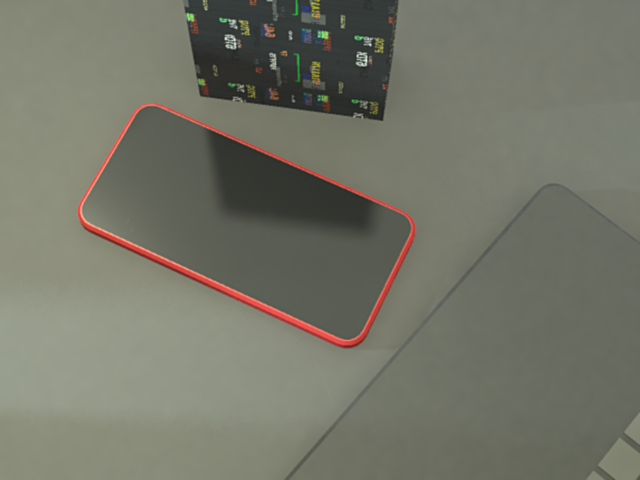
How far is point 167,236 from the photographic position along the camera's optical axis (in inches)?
24.47

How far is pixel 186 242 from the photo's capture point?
62.0 centimetres

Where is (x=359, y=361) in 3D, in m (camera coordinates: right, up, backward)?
(0.018, -0.055, -0.608)

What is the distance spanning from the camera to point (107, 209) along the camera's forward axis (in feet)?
2.06

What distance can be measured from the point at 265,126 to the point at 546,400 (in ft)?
0.62

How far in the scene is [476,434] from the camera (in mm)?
584

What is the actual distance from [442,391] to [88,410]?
15.7 centimetres

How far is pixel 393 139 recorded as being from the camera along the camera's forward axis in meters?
0.65

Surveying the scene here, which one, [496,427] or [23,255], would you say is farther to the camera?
[23,255]

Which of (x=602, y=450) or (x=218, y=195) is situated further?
(x=218, y=195)

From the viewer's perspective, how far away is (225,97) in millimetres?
653

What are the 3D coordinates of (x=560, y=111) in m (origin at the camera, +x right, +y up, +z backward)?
(0.117, 0.062, -0.654)

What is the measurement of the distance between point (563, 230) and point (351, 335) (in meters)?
0.11

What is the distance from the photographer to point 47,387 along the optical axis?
1.980ft

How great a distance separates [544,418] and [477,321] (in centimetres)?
5.2

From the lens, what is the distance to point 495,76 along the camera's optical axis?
662 millimetres

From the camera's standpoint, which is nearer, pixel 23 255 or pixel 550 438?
pixel 550 438

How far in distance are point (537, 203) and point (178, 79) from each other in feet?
0.61

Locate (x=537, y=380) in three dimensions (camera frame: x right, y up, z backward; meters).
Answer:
(0.096, -0.062, -0.592)

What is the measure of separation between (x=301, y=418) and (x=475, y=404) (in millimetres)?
77

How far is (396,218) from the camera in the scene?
2.050ft
